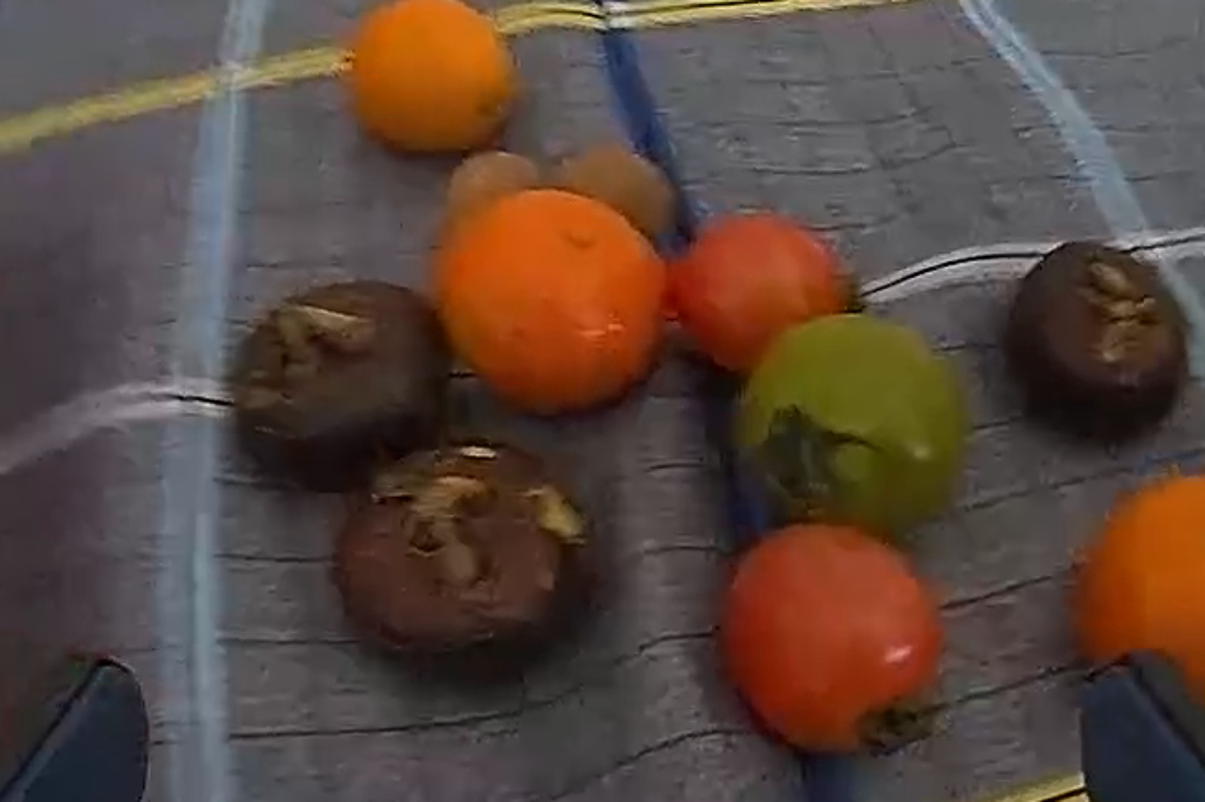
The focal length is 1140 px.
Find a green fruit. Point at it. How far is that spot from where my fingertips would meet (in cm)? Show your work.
Where the fingertips would meet: at (614, 632), depth ≈ 13.1 cm
Green fruit: at (853, 423), depth ≈ 17.0 cm
Forward = object depth − fingertip depth = 17.0 − 13.1 = 3.9 cm
Right of the fingertips ≈ 3.6 cm
Down from the fingertips ≈ -2.2 cm
Total distance = √(forward² + right² + down²) = √(3.9² + 3.6² + (-2.2)²) = 5.7 cm
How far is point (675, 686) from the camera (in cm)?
17.3
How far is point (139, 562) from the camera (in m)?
0.194
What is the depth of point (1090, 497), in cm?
19.1
